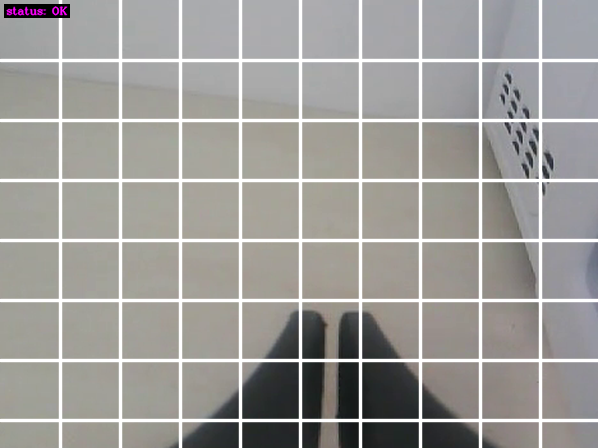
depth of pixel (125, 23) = 649 millimeters
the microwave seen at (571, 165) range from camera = 387 millimeters
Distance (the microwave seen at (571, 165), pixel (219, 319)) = 243 millimeters
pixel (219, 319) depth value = 405 millimeters
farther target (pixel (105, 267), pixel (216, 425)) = pixel (105, 267)
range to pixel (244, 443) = 70 millimeters
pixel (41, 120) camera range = 620 millimeters
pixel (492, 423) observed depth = 347 millimeters
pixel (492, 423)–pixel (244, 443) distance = 311 millimeters
